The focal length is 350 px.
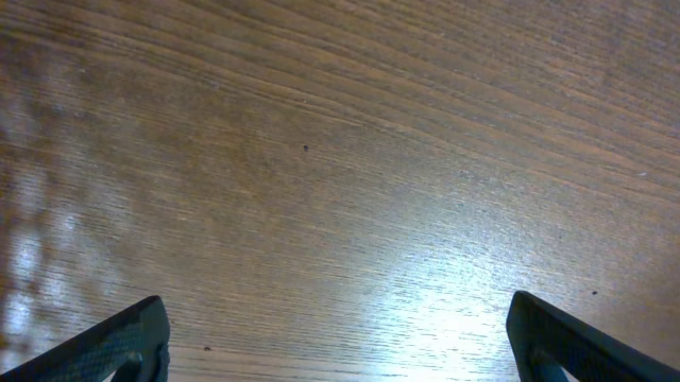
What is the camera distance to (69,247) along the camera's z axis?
166 millimetres

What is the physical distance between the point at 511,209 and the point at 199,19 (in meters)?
0.177

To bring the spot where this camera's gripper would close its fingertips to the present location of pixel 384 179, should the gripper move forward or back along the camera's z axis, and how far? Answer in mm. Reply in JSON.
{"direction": "forward", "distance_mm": 78}

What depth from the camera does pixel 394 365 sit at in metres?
0.217

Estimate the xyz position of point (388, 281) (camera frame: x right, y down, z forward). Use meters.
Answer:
(0.027, 0.051, 0.194)

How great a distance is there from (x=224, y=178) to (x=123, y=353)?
9.7 centimetres

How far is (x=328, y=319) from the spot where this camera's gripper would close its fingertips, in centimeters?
11.1

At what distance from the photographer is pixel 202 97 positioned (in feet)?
0.491

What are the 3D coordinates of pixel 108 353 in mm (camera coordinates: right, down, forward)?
(-49, 34, 72)

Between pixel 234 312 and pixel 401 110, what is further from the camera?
pixel 234 312

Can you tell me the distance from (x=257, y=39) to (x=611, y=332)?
0.929ft

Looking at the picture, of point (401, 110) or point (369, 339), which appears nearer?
point (401, 110)

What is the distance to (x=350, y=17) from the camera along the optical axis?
0.146m

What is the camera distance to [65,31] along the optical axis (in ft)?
0.445

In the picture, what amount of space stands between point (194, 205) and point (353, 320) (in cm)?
10.9

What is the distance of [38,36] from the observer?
0.135 meters

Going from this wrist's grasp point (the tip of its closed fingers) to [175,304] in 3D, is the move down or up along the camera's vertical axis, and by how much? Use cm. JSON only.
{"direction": "down", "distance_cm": 2.7}

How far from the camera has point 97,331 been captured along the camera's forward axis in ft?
0.235

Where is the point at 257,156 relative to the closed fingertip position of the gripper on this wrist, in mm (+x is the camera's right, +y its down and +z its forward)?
(-38, -50, 66)

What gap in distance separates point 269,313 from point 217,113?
0.111m

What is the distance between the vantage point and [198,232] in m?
0.171

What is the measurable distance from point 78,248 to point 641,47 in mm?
290

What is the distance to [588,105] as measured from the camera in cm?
17.2

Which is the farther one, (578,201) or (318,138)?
(578,201)

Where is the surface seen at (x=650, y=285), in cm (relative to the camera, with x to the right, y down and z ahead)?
(19.9, 6.1, 22.0)
